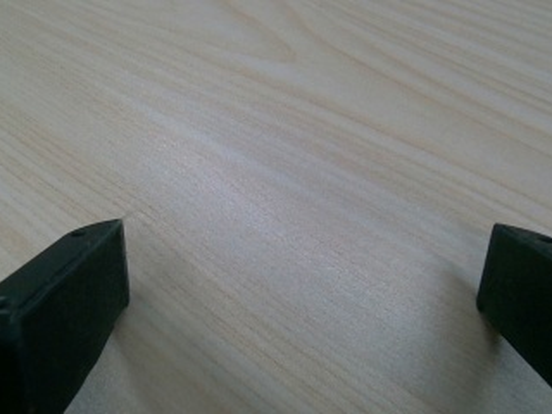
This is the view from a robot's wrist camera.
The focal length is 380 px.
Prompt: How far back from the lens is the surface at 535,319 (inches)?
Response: 3

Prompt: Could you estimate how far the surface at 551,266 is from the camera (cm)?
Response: 7

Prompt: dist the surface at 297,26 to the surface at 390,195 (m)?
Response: 0.08

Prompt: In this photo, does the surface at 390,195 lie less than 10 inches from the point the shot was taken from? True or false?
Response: True.

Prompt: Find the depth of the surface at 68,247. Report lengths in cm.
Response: 6

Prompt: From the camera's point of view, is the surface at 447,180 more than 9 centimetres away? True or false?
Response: True.

